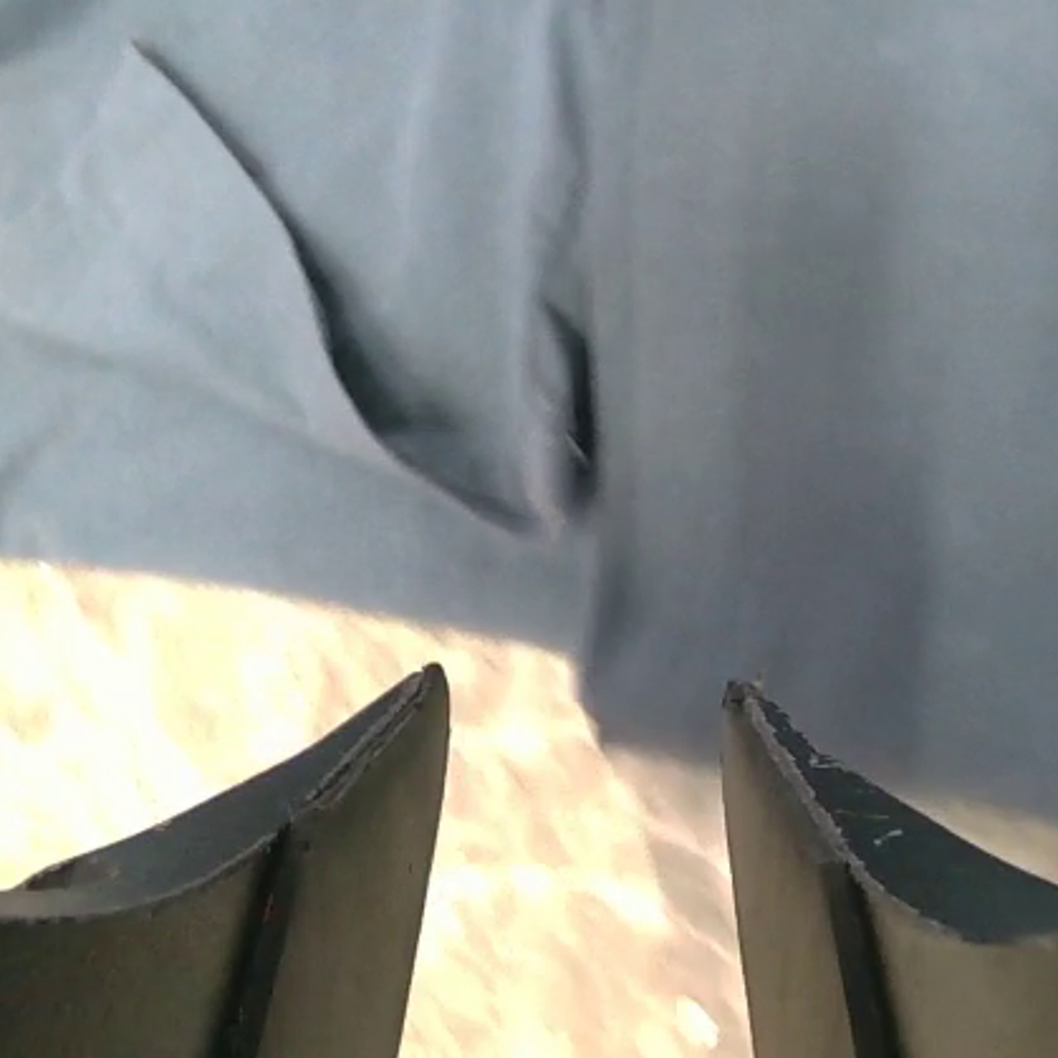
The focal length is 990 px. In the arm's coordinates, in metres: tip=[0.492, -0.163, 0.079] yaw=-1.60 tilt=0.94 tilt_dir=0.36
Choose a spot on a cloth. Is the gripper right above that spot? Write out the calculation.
Cloth: pixel (925, 354)
Spot straight below the gripper: (728, 665)
Error right in the picture ~ 0.038 m
Error up in the picture ~ 0.060 m
Picture right, in the arm's axes = (cos(yaw), sin(yaw)) = (cos(-1.60), sin(-1.60)) = (-0.029, -1.000)
Picture up, in the arm's axes = (-sin(yaw), cos(yaw)) = (1.000, -0.029)
Move = error right * picture right + error up * picture up = 0.038 * (-0.029, -1.000) + 0.060 * (1.000, -0.029) = (0.059, -0.040) m
New position = tip + move = (0.492, -0.163) + (0.059, -0.040) = (0.551, -0.203) m
Length of the move = sqrt(0.059**2 + (-0.040)**2) = 0.071 m
Lined up (within 0.02 m)? 0.071 >= 0.02, so no
